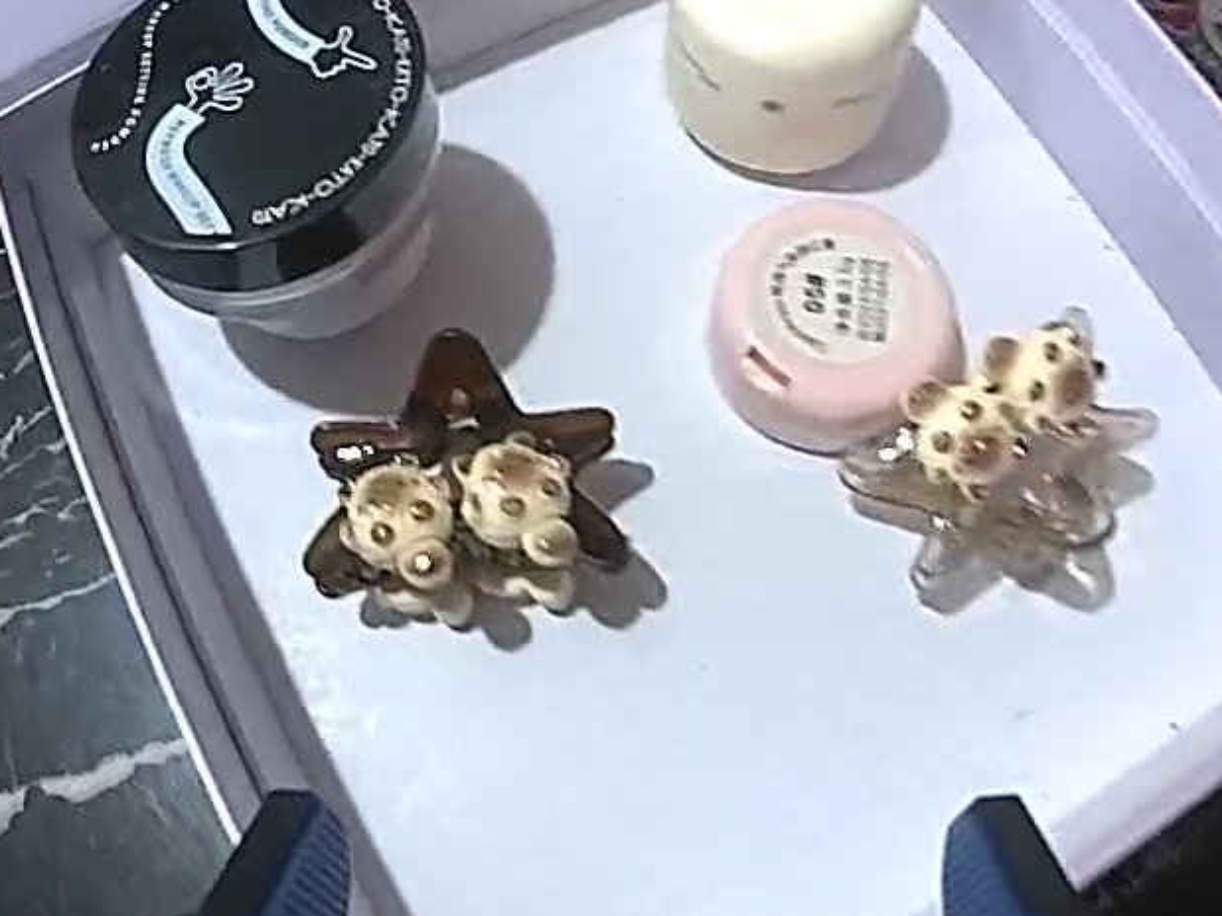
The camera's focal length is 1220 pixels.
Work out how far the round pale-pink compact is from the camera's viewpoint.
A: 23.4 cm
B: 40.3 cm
A
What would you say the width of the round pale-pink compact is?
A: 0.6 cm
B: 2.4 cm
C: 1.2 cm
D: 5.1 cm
D
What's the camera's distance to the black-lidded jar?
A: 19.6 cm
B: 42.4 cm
A
